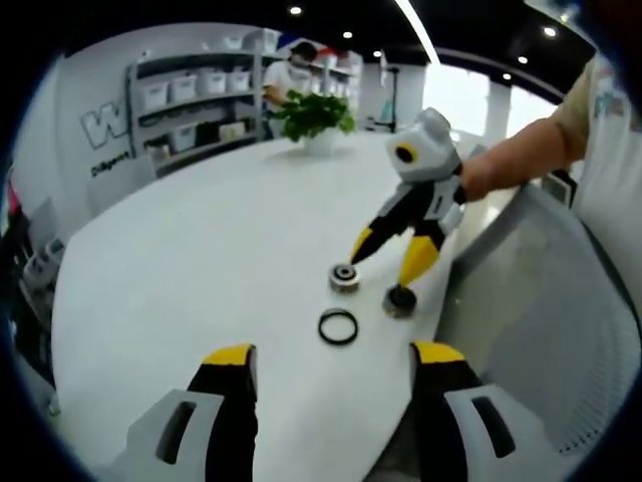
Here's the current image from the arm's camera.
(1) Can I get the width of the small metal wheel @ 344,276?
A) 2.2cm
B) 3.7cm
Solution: B)
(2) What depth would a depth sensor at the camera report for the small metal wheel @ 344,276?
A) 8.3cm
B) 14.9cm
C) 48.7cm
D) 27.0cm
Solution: D)
